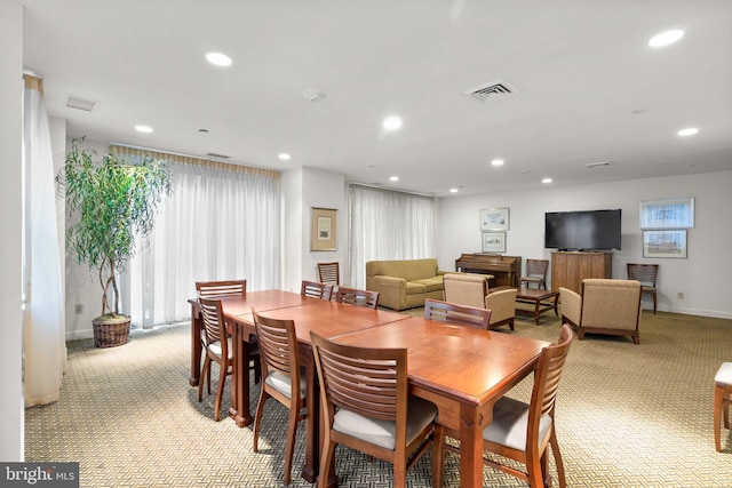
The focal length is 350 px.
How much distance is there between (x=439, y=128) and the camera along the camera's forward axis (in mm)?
3705

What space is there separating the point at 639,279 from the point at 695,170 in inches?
81.3

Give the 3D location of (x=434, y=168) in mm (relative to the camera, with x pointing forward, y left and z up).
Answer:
(5824, -1142, 1267)

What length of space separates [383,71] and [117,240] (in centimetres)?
356

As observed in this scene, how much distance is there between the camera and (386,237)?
26.7 ft

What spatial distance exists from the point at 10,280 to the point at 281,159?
382 centimetres

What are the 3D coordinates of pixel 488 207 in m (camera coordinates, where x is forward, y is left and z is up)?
(8.72, -3.09, 0.92)

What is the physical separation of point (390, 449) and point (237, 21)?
230cm

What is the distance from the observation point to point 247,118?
3453 millimetres

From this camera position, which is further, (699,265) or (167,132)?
(699,265)

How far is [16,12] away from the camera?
5.77 ft

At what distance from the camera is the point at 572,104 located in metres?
3.00

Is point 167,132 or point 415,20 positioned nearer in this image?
point 415,20

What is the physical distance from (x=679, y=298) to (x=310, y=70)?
24.7 feet

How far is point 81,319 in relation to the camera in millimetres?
4383

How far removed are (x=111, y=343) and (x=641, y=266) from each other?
8558 millimetres

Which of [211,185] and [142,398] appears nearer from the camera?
[142,398]

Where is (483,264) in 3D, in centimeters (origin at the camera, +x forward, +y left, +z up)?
(821, -277, -49)

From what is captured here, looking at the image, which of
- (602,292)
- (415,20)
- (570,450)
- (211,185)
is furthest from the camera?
(211,185)

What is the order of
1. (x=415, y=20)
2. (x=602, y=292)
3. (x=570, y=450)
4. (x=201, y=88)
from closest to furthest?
(x=415, y=20)
(x=570, y=450)
(x=201, y=88)
(x=602, y=292)

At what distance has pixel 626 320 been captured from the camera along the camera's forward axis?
440cm

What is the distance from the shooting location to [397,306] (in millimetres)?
6426

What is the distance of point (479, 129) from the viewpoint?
373 centimetres
